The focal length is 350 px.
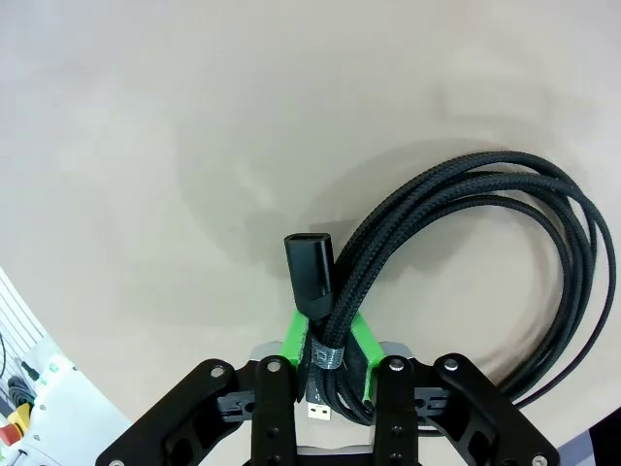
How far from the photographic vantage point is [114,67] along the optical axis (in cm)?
12.5

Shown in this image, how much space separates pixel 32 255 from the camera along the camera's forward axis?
0.165m

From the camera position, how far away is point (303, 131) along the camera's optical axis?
0.437 feet

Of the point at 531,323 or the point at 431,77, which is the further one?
the point at 531,323

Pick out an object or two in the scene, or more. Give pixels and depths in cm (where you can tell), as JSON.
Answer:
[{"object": "coiled black cable", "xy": [466, 243]}, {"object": "metal USB plug", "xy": [318, 414], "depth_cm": 19.0}]

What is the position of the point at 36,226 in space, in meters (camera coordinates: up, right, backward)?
(0.009, -0.157, -0.157)

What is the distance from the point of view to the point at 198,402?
0.095m

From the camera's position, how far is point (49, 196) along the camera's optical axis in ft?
0.492

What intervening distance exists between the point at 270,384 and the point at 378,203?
83mm

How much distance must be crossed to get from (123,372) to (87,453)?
0.247m

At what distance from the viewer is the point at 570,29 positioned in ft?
0.342

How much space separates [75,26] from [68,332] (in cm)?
18.0

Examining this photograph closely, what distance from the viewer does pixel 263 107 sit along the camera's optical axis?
130mm

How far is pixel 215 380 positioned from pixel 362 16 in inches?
5.54

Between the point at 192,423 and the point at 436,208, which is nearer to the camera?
the point at 192,423

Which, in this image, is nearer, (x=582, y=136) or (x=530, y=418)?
(x=582, y=136)

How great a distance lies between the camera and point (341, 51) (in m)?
0.120

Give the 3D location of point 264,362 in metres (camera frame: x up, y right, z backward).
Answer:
(-0.040, -0.016, -0.112)
